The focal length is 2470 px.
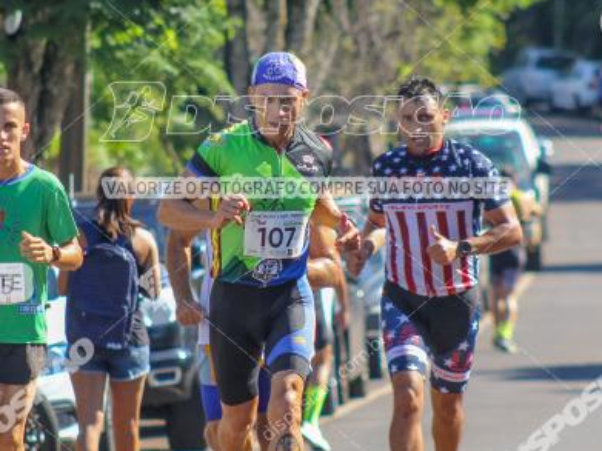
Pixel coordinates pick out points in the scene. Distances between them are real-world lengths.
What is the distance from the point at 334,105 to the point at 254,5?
9.21 feet

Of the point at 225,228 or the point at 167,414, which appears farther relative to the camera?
the point at 167,414

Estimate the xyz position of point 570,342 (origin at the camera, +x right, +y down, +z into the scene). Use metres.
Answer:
(2.86, 1.24, 26.19)

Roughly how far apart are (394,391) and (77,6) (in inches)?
411

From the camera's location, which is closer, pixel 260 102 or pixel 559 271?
pixel 260 102

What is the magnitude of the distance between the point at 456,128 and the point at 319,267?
70.9 ft

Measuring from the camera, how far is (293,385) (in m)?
10.1

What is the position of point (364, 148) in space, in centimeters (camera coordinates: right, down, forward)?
(102, -125, 3998)

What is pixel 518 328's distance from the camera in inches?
1102

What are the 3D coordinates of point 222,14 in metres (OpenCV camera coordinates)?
(-0.73, -1.97, 23.06)

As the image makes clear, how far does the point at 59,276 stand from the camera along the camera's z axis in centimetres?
1339

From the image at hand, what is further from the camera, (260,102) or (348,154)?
(348,154)

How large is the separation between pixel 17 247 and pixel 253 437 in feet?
4.54

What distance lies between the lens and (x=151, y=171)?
33.7 meters

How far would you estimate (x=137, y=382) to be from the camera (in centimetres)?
1284

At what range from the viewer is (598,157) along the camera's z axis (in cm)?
5993

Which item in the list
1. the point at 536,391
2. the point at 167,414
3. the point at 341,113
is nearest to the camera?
the point at 167,414

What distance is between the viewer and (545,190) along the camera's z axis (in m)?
35.4

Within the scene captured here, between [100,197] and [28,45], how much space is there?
28.8 ft

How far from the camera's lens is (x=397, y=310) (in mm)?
11015

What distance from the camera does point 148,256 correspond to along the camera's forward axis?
1364 cm

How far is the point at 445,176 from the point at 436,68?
31896mm

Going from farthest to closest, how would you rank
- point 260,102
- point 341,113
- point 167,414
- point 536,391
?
point 341,113 > point 536,391 > point 167,414 > point 260,102
